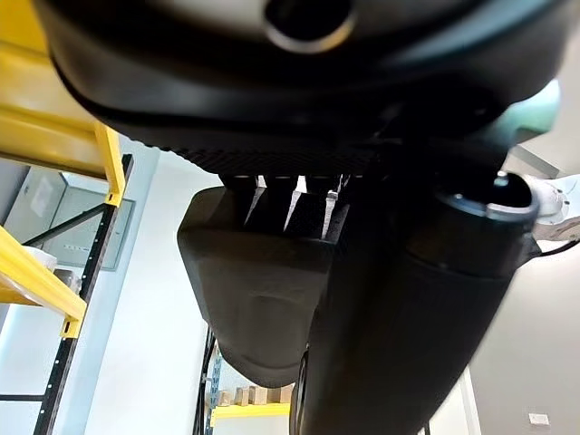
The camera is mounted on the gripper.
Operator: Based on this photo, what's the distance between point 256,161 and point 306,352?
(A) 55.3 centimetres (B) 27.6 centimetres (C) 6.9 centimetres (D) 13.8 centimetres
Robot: C
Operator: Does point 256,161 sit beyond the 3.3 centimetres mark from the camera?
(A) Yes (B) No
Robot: A
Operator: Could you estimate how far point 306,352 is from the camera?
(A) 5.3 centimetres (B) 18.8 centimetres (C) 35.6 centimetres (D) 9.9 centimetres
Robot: D
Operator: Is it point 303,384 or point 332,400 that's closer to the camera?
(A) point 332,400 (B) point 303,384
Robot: A
